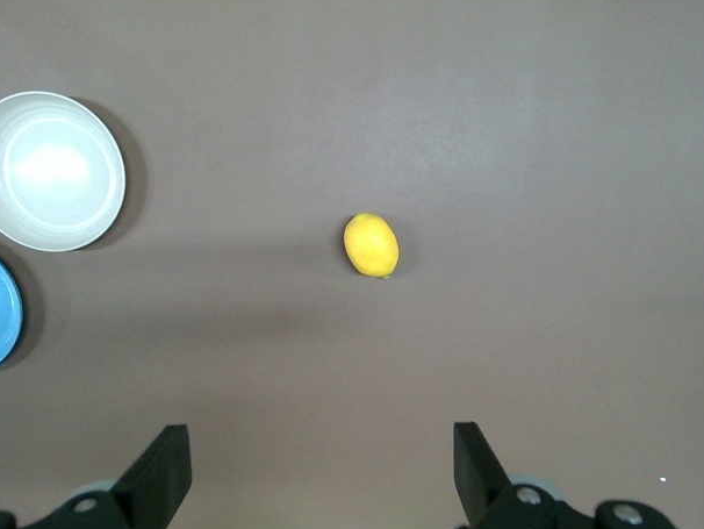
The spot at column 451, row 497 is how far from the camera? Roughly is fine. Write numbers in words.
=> Sixty-six centimetres.
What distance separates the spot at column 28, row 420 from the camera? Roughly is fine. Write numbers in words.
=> Sixty-four centimetres.
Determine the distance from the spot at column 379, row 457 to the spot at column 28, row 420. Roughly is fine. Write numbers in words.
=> Fifty-one centimetres.
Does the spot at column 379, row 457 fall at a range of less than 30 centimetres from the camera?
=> No.
